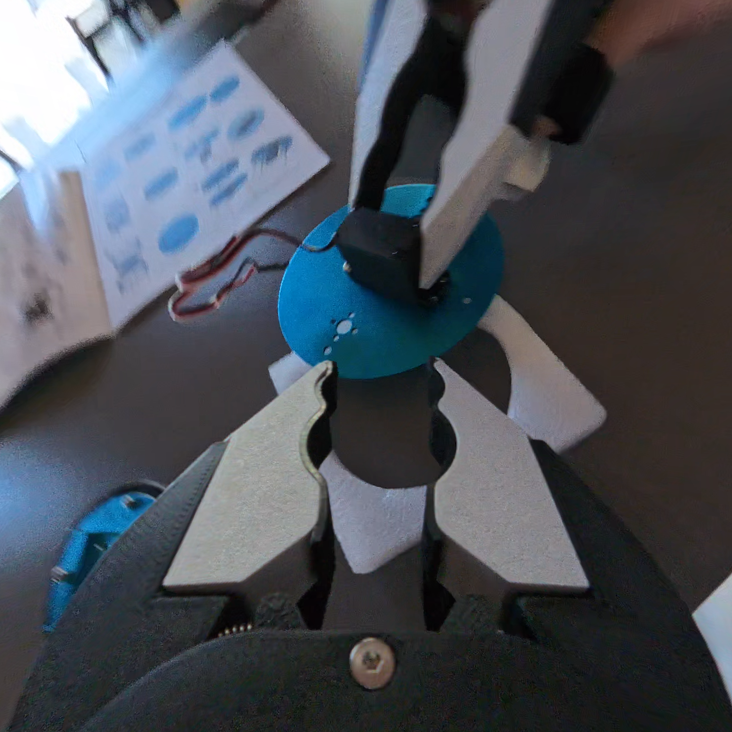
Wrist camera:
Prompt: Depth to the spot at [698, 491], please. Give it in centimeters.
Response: 13

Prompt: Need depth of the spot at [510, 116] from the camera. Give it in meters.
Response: 0.13

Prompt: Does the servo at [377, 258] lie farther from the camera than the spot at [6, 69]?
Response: no

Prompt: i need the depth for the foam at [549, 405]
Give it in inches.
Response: 6

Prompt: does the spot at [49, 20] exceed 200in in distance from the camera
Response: no

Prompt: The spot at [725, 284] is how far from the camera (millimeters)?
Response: 154

